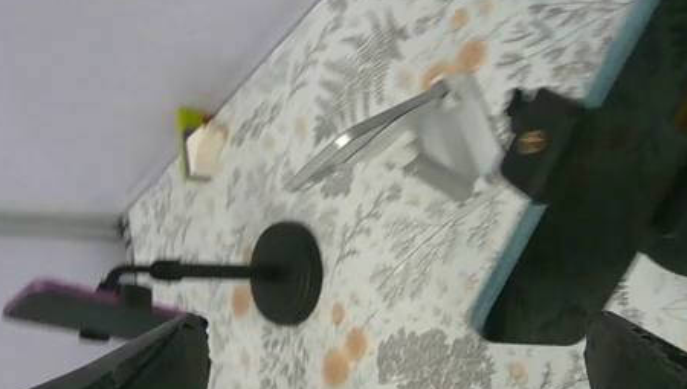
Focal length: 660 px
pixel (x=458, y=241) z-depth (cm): 54.2
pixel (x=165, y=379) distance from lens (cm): 12.2
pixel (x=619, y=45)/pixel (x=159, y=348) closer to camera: pixel (x=159, y=348)
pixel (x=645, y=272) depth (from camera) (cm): 41.9
